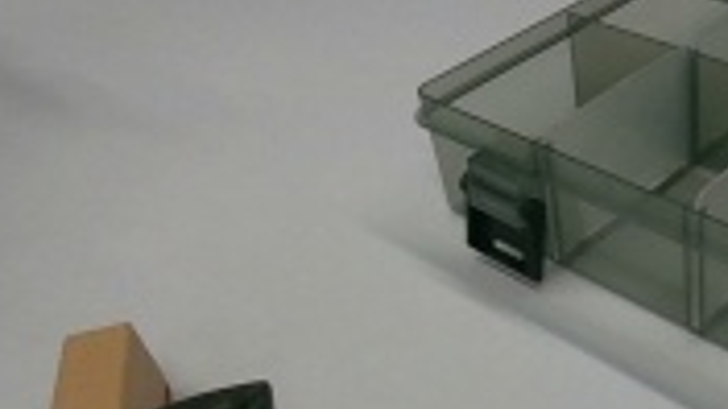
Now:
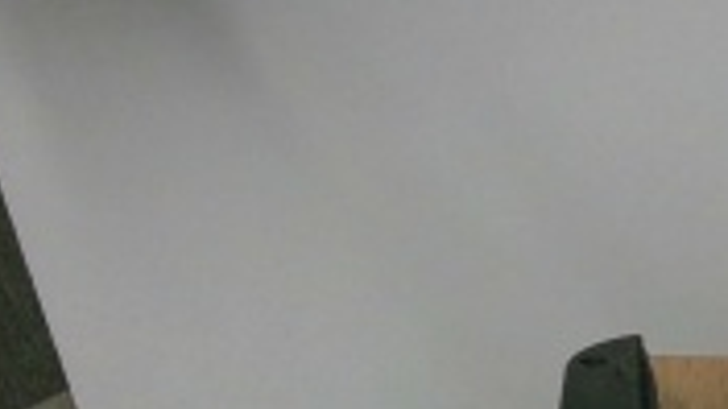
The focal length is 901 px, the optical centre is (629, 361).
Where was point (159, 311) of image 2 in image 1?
out of view
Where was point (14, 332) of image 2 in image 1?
out of view
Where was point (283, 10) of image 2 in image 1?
out of view
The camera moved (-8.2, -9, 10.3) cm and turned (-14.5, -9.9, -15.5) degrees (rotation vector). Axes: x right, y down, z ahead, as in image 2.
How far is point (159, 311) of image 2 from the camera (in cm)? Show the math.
Match in image 1: out of view, so can't triangulate
Depth ≈ 14.9 cm
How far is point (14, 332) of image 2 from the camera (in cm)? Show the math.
Match in image 1: out of view, so can't triangulate
Depth ≈ 101.3 cm
